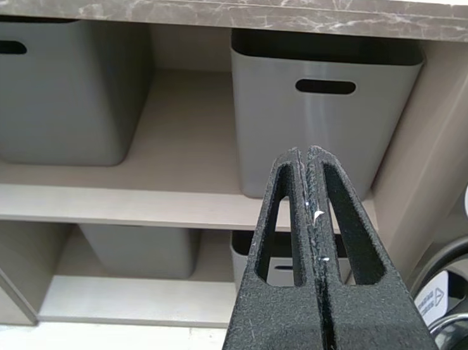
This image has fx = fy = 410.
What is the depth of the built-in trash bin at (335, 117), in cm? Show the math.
True span: about 23.1 cm
Opposite edges: (235, 112), (397, 121)
Span in pixels = sqrt((397 - 235)^2 + (121 - 112)^2) = 162 px
Depth = focal length * true span / span in pixels = 410 * 23.1 / 162 = 58.5 cm
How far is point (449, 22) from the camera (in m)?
0.38
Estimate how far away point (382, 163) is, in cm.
68.9
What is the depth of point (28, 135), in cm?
70.0
